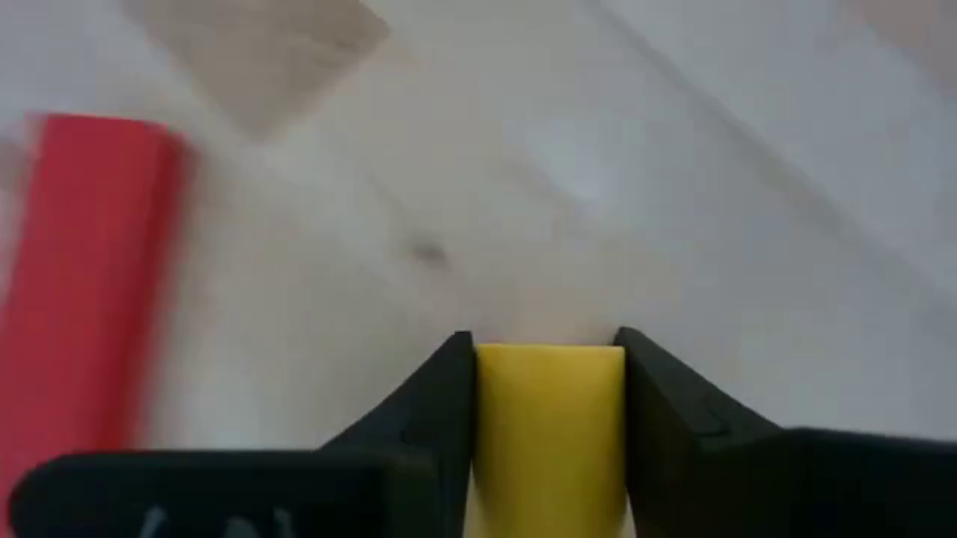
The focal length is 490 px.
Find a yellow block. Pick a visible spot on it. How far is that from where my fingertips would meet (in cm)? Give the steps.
Where the fingertips would meet: pixel (532, 353), depth ≈ 10.9 cm
Yellow block: pixel (546, 434), depth ≈ 8.7 cm
Ahead = object depth - fingertip depth = 8.7 - 10.9 = -2.2 cm
Right of the fingertips ≈ 0.0 cm
Down from the fingertips ≈ 1.1 cm
Distance = √(ahead² + right² + down²) = √((-2.2)² + 0.0² + 1.1²) = 2.5 cm
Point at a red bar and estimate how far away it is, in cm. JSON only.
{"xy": [90, 284], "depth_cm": 9.9}
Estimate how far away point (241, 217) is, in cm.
11.1
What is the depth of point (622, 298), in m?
0.113
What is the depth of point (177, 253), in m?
0.110
